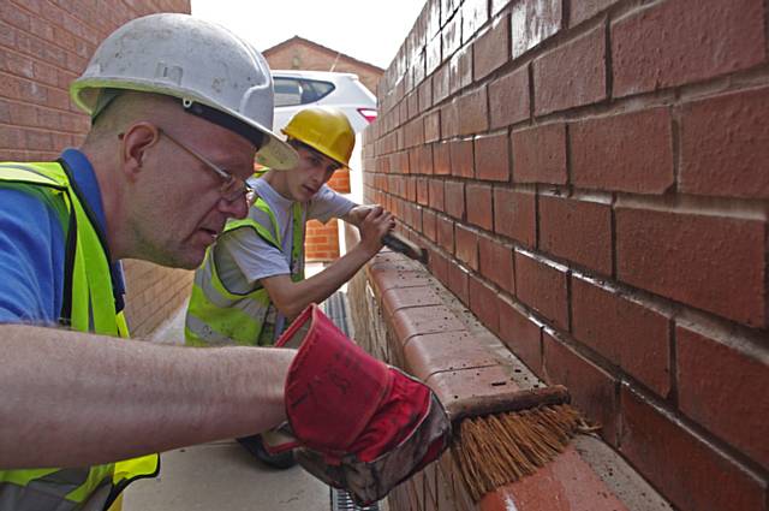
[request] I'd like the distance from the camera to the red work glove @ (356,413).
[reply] From where the picture was taken, the red work glove @ (356,413) is about 863 mm away.
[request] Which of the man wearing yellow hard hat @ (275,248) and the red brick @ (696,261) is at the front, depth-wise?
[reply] Looking at the man wearing yellow hard hat @ (275,248) and the red brick @ (696,261), what sits nearer the lens is the red brick.
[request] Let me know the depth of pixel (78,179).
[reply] The distance from the camera to pixel (78,179) is 1071 mm.
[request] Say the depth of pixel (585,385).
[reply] The z-distance from the camera to pixel (585,385) is 926 mm.
